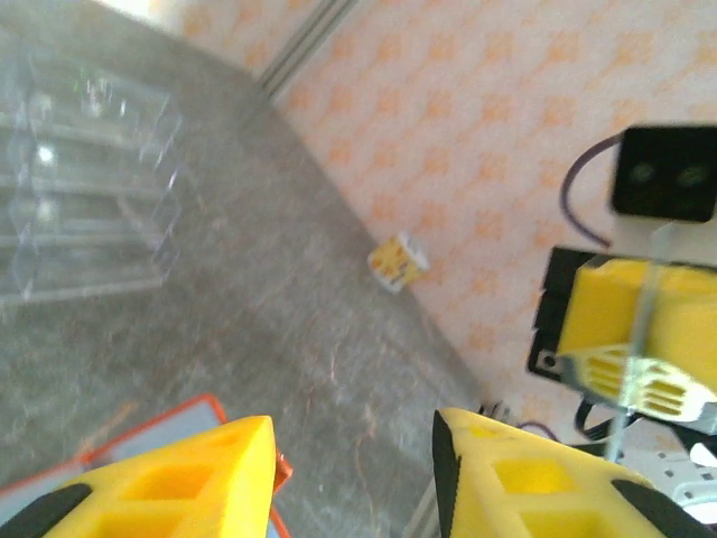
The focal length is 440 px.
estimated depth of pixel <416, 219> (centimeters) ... 76.6
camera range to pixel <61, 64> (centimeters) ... 42.0
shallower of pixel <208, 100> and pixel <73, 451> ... pixel <73, 451>
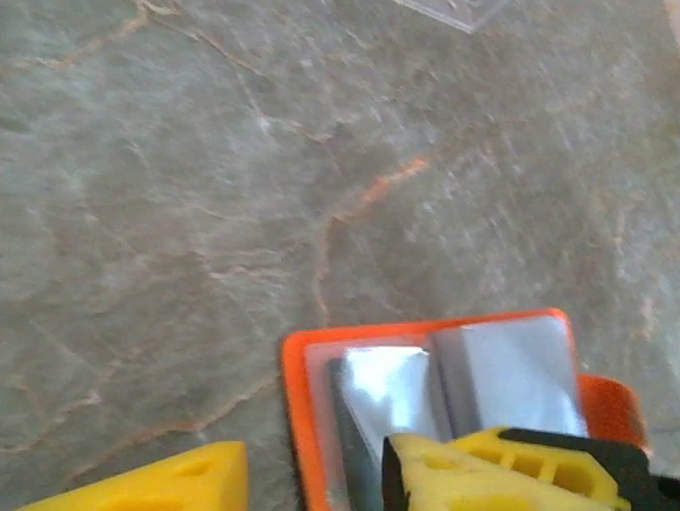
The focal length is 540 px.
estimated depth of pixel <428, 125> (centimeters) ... 26.0
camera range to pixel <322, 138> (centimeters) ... 21.0
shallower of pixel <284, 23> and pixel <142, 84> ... pixel <142, 84>
